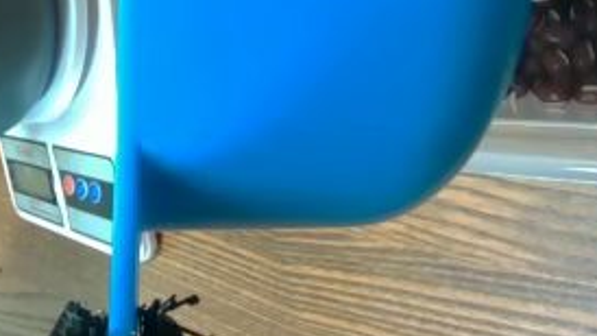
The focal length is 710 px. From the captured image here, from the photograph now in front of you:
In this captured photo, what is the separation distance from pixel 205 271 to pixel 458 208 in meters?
0.15

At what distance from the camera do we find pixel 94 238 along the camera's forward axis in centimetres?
40.4

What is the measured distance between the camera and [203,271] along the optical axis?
365 millimetres

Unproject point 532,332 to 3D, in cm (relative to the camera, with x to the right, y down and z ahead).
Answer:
(7.2, 5.1, 25.6)

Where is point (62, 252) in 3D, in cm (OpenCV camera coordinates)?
(-15.9, 5.8, 46.5)

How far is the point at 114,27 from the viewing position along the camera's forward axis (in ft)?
1.13

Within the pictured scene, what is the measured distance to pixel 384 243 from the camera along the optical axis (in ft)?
0.94

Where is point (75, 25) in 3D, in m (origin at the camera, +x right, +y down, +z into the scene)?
(-0.110, -0.070, 0.333)

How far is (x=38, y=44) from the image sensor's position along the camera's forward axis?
0.32 m

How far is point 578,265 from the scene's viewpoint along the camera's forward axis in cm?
24.1

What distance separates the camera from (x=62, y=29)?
1.094 feet

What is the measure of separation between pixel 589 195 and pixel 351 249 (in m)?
0.09

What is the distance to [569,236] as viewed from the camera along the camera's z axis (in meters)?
0.24

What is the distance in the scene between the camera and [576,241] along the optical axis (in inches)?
9.45
